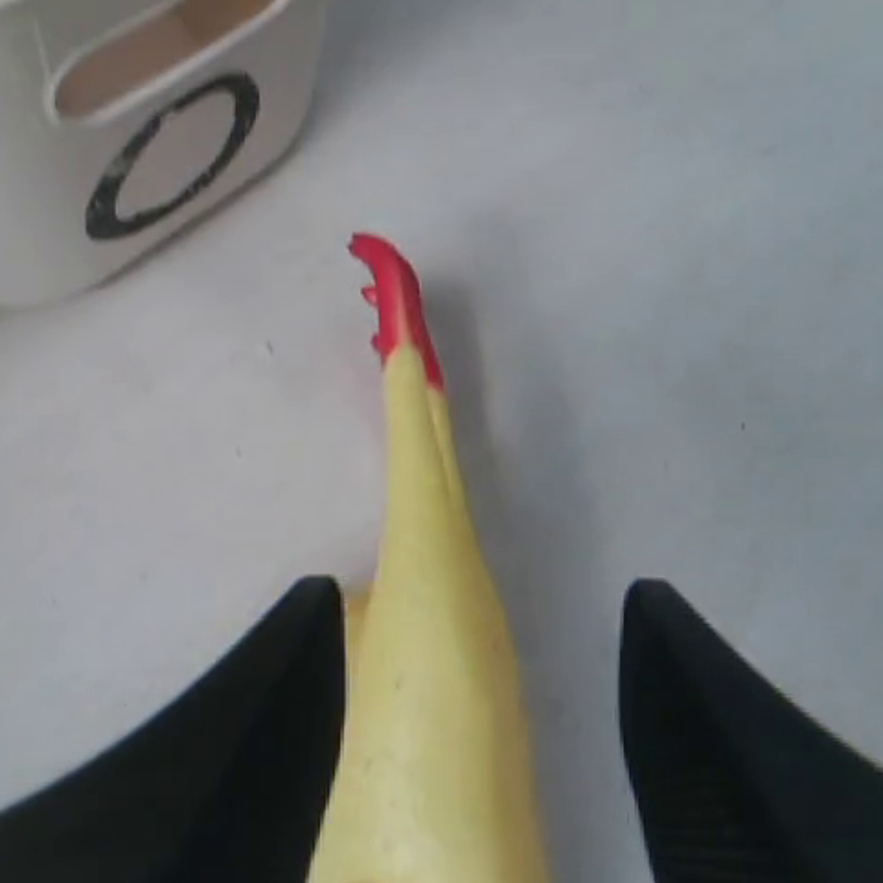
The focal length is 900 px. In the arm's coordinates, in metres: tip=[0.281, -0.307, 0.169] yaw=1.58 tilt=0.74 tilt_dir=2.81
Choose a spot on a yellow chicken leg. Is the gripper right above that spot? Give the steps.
Yellow chicken leg: at (436, 644)
Going straight down, the gripper lands at: (313, 685)
Gap right in the picture ≈ 0.018 m
Gap up in the picture ≈ 0.007 m
Picture right, in the arm's axes = (cos(yaw), sin(yaw)) = (cos(1.58), sin(1.58)) = (-0.009, 1.000)
Picture up, in the arm's axes = (-sin(yaw), cos(yaw)) = (-1.000, -0.009)
Move = gap right * picture right + gap up * picture up = 0.018 * (-0.009, 1.000) + 0.007 * (-1.000, -0.009) = (-0.007, 0.018) m
Target = tip + move = (0.281, -0.307) + (-0.007, 0.018) = (0.274, -0.289) m
Distance to move = sqrt((-0.007)^2 + 0.018^2) = 0.019 m
Lined up (within 0.02 m)? 0.019 < 0.02, so yes
